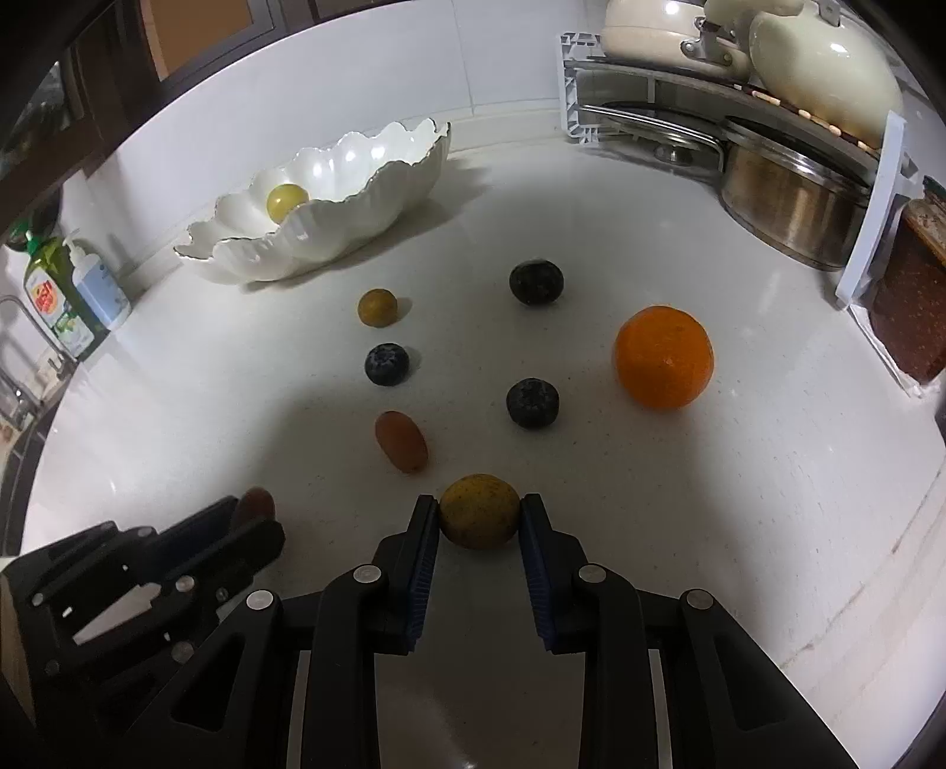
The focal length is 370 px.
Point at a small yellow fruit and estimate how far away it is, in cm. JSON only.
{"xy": [284, 199], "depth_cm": 29.1}
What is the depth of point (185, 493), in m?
0.155
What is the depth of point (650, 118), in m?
0.252
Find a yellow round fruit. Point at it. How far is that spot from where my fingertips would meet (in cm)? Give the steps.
Where the fingertips would meet: at (481, 507), depth ≈ 12.9 cm
Yellow round fruit: at (478, 506), depth ≈ 11.0 cm
Forward = object depth - fingertip depth = 11.0 - 12.9 = -1.9 cm
Right of the fingertips ≈ -0.1 cm
Down from the fingertips ≈ -0.6 cm
Distance = √(forward² + right² + down²) = √((-1.9)² + (-0.1)² + (-0.6)²) = 2.0 cm
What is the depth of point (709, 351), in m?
0.125
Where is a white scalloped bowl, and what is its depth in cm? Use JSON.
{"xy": [343, 188], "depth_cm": 35.4}
